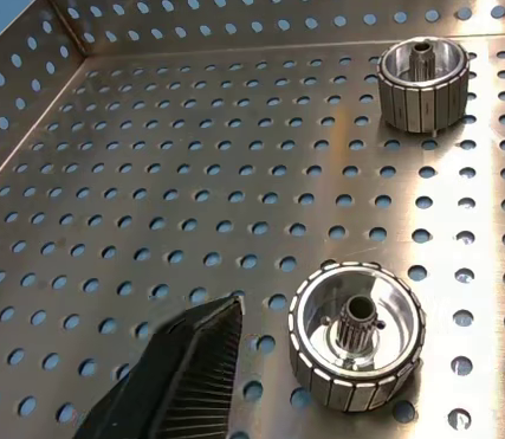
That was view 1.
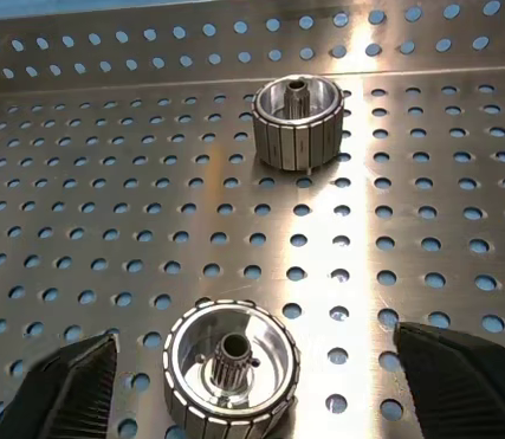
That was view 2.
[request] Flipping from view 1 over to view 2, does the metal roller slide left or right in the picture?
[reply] left
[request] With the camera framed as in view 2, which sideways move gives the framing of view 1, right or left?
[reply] left
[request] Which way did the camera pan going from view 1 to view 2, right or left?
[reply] right
